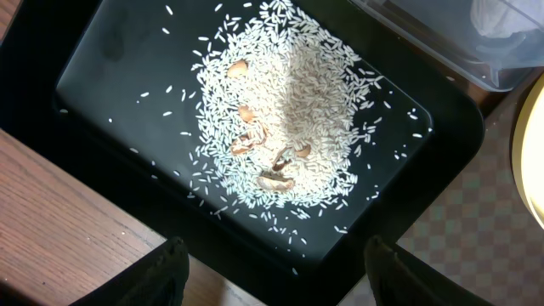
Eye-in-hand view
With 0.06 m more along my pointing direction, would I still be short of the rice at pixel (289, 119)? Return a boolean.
True
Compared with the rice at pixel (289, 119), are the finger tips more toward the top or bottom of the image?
Bottom
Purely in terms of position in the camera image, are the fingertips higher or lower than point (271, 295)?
Higher
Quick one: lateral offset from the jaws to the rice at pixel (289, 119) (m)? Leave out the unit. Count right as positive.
0.012
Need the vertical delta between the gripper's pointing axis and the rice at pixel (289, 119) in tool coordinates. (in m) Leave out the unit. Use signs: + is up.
0.006
